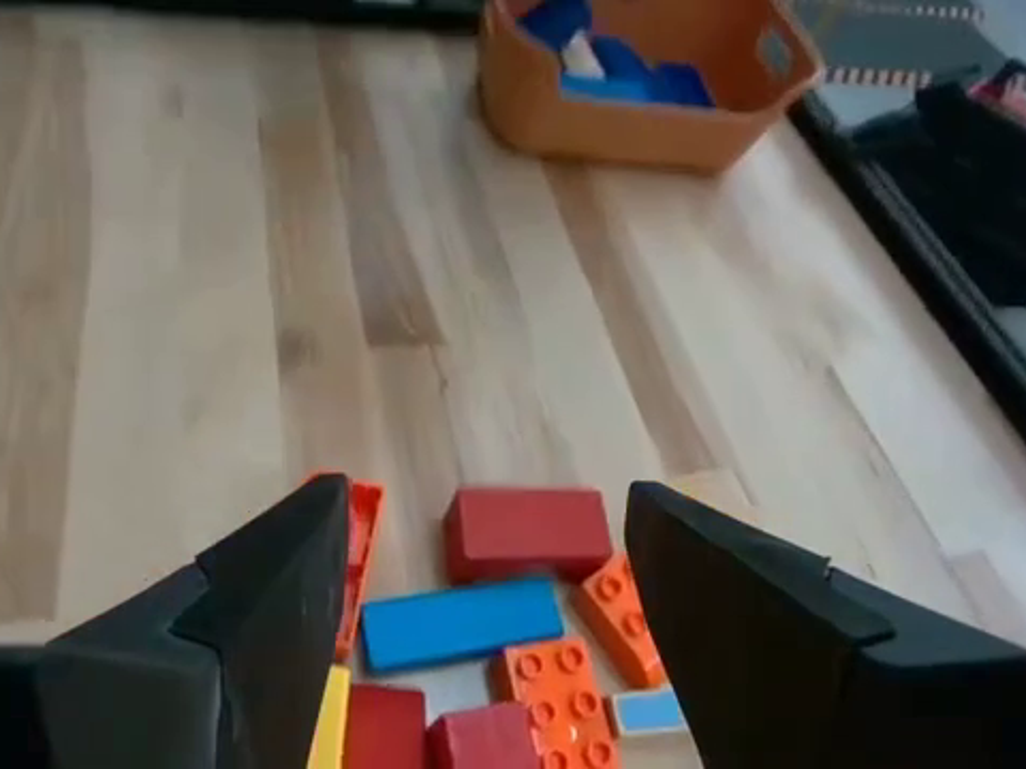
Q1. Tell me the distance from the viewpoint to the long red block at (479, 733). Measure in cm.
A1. Roughly 22.5 centimeters

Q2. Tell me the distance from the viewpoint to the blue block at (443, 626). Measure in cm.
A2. Roughly 25.7 centimeters

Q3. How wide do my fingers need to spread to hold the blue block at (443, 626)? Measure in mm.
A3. Roughly 24 millimeters

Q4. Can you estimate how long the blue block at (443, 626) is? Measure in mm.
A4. Roughly 75 millimeters

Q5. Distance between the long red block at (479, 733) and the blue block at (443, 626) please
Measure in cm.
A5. Roughly 4.1 centimeters

